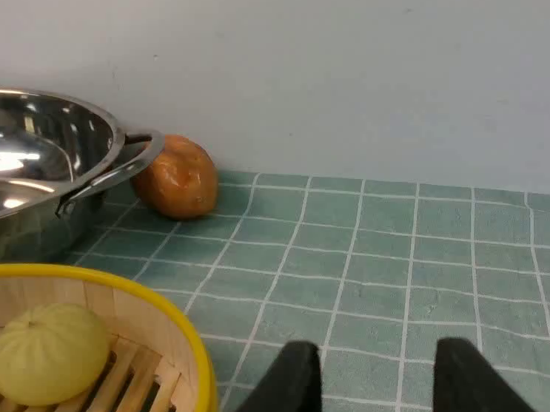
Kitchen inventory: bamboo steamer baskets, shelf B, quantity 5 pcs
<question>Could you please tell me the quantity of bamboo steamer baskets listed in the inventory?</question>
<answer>5 pcs</answer>
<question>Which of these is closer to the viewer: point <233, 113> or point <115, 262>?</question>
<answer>point <115, 262></answer>
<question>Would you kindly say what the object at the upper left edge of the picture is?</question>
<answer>A shiny metal bowl or pan with a handle</answer>
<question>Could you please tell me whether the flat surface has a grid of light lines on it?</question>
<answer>Yes, it does.</answer>
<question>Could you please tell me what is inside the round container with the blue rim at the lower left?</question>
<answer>The rim is actually yellow; a pale yellow-green, bun-like item is inside.</answer>
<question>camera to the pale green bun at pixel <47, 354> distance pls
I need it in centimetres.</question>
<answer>33.2</answer>
